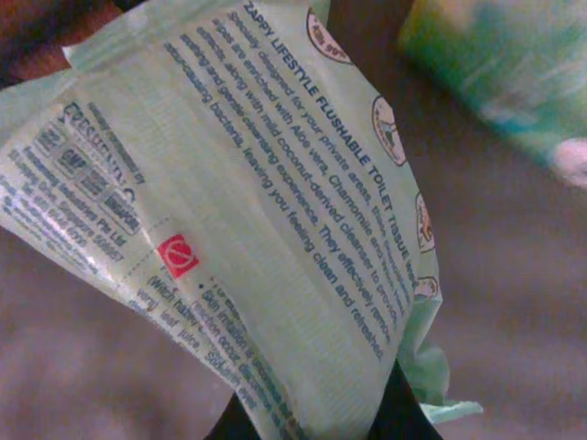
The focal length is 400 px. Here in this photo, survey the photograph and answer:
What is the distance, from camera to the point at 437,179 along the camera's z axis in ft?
0.362

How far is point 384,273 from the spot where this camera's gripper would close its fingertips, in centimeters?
3.5

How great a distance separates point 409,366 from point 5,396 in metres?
0.117

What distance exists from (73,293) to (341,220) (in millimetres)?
91

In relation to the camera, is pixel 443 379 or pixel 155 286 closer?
pixel 155 286

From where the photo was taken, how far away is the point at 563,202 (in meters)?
0.107

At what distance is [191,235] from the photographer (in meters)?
0.062

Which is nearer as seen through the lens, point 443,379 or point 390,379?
point 390,379

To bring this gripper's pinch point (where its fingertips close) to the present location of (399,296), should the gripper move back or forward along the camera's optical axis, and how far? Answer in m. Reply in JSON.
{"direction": "back", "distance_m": 0.022}

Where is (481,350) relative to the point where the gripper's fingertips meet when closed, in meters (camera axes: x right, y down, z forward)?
(0.047, 0.004, 0.015)

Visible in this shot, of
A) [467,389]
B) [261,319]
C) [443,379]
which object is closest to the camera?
[261,319]

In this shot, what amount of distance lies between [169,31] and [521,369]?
12.2 cm

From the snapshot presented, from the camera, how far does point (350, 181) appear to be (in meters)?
0.071

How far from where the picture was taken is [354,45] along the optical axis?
112mm

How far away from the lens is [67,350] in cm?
12.1

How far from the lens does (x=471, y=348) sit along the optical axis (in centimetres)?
11.0

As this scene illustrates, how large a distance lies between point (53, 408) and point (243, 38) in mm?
119

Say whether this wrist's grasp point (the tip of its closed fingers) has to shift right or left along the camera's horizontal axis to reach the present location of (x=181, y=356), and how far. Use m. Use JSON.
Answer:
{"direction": "left", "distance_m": 0.040}

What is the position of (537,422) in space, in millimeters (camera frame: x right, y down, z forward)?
(71, 59, 109)

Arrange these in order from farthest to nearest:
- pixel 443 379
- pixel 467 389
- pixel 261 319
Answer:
pixel 467 389 → pixel 443 379 → pixel 261 319

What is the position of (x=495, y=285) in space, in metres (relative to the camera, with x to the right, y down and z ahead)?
(0.058, 0.019, 0.109)

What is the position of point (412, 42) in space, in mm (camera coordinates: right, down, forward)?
(33, -49, 107)

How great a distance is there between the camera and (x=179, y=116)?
6.5 cm

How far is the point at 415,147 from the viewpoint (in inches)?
4.36

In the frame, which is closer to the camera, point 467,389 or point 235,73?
point 235,73

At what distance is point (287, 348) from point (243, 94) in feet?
0.138
